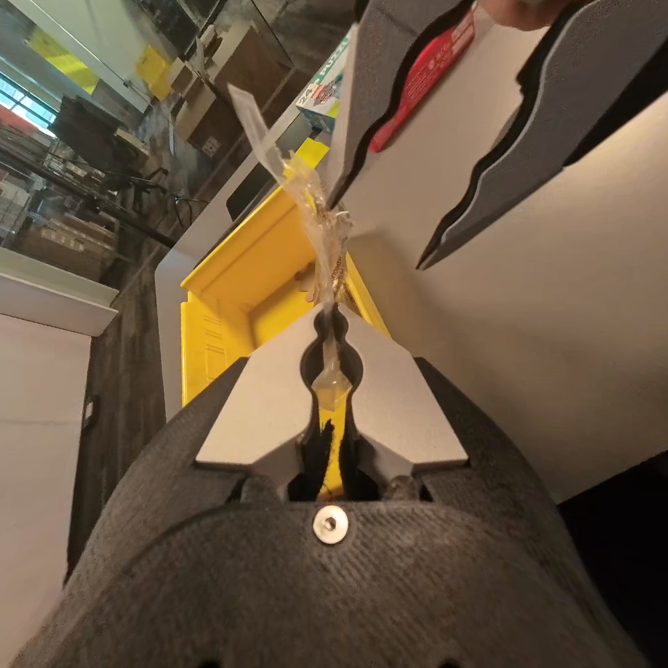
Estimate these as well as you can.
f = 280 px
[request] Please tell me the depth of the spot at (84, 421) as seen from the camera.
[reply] From the lens, the spot at (84, 421) is about 92.1 inches away.
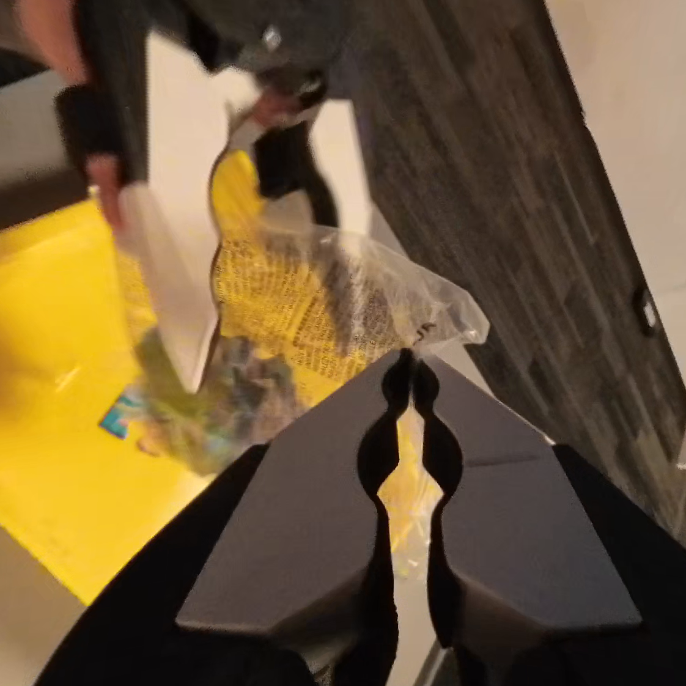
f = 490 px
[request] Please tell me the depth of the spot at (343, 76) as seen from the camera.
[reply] From the lens, the spot at (343, 76) is about 8.3 inches away.
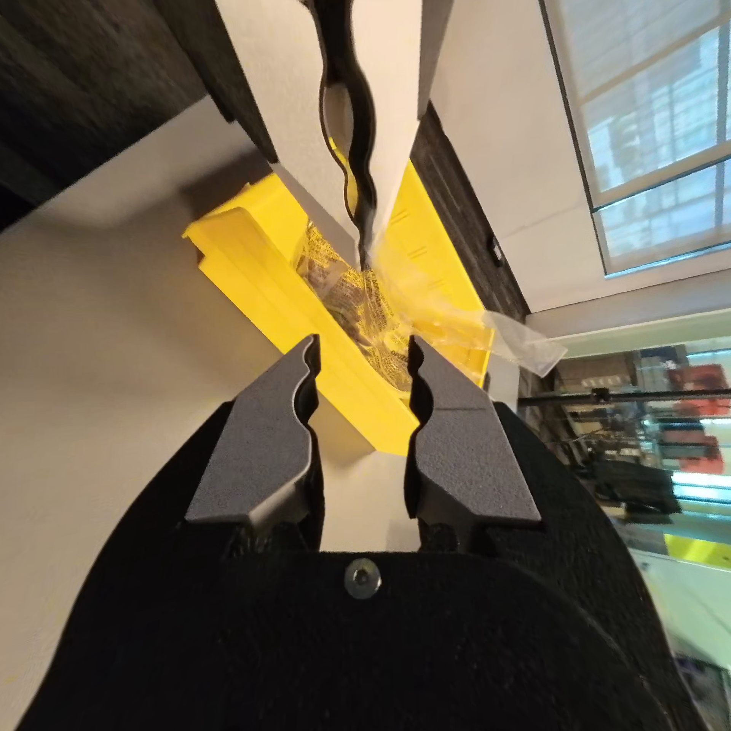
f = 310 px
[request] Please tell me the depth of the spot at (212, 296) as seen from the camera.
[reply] From the lens, the spot at (212, 296) is about 9.8 inches away.
